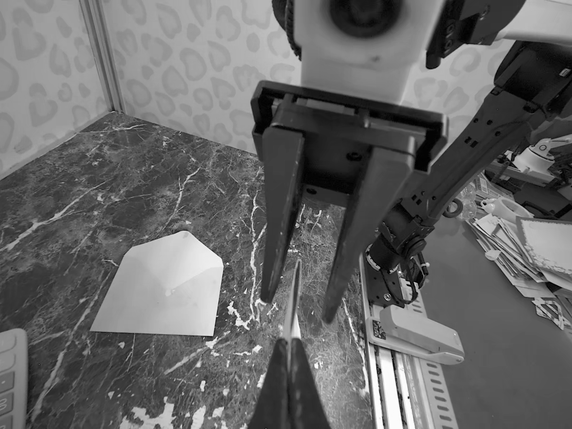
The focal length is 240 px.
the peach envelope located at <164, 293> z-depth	37.7 centimeters
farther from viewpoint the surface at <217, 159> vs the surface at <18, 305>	the surface at <217, 159>
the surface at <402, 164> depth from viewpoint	10.5 centimeters
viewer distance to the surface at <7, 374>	26.6 centimeters
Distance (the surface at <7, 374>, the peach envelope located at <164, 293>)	17.0 centimeters
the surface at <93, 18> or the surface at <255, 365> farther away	the surface at <93, 18>
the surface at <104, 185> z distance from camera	49.3 centimeters
